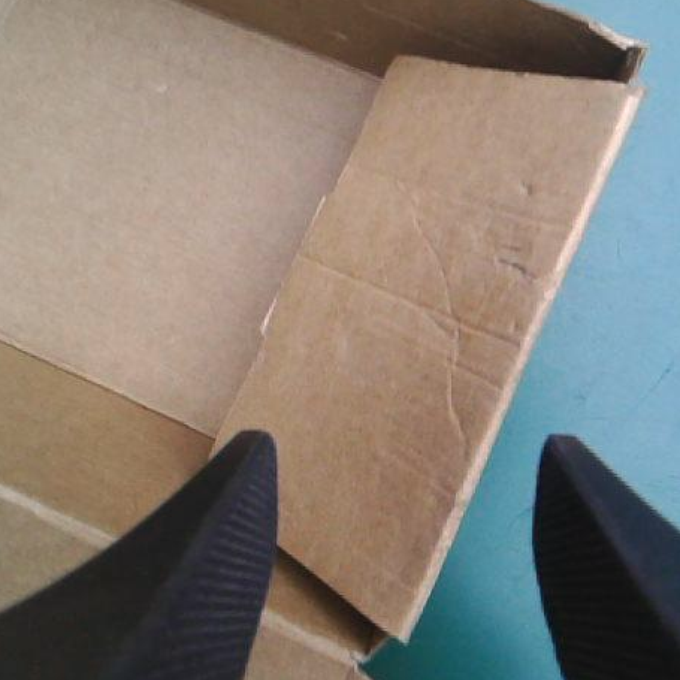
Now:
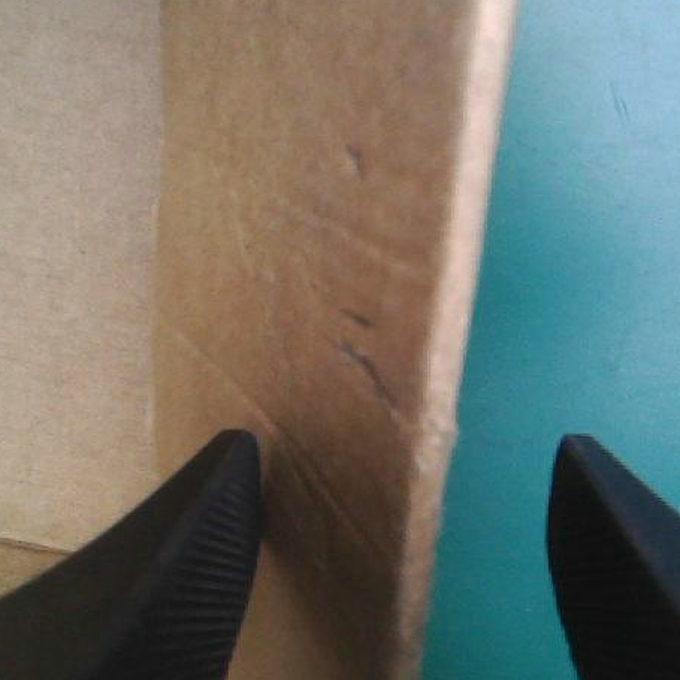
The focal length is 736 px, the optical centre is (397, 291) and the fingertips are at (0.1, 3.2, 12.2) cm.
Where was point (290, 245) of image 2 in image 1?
[463, 221]
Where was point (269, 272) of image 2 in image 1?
[439, 232]
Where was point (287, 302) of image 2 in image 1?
[452, 245]
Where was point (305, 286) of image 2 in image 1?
[471, 237]
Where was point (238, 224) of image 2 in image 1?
[414, 211]
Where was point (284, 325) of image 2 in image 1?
[446, 255]
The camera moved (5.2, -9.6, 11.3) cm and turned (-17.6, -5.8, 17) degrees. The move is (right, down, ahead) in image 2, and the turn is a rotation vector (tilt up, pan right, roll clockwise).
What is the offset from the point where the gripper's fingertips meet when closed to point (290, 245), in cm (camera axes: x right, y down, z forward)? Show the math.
In image 1: (463, 221)
Lens distortion: small
Corrected for the turn = (463, 221) rotated by (17.6, 5.8, -17) degrees = (486, -52)
Disparity in y = -52 - 245 = -297 px
Pixels from centre = -52 - 291 = -343 px
Depth = (focal length × move down - pixels from centre × move ahead) / disparity = (736 × (-9.6) - (-343) × 11.3) / (-297) = (-7065.6 - (-3875.9)) / (-297) = -3189.7 / (-297) = 10.7 cm
Right of the camera = (x - centre x) × depth / focal length = (290 - 397) × 10.7 / 736 = -1.6 cm
Down from the camera = (y - centre y) × depth / focal length = (245 - 291) × 10.7 / 736 = -0.7 cm
From the fingertips = (right, down, depth) - fingertips = (-1.6, -0.7, 10.7) - (0.1, 3.2, 12.2) = (-1.7, -3.9, -1.5) cm
Would closing now pinch that exact spot? no
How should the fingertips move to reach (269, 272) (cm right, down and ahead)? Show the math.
In image 1: (439, 232)
Lens distortion: small
Corrected for the turn = (439, 232) rotated by (17.6, 5.8, -17) degrees = (464, -30)
Disparity in y = -30 - 272 = -302 px
Pixels from centre = -30 - 291 = -321 px
Depth = (focal length × move down - pixels from centre × move ahead) / disparity = (736 × (-9.6) - (-321) × 11.3) / (-302) = (-7065.6 - (-3627.3)) / (-302) = -3438.3 / (-302) = 11.4 cm
Right of the camera = (x - centre x) × depth / focal length = (269 - 397) × 11.4 / 736 = -2.0 cm
Down from the camera = (y - centre y) × depth / focal length = (272 - 291) × 11.4 / 736 = -0.3 cm
From the fingertips = (right, down, depth) - fingertips = (-2.0, -0.3, 11.4) - (0.1, 3.2, 12.2) = (-2.1, -3.5, -0.8) cm
Would closing now pinch that exact spot? no
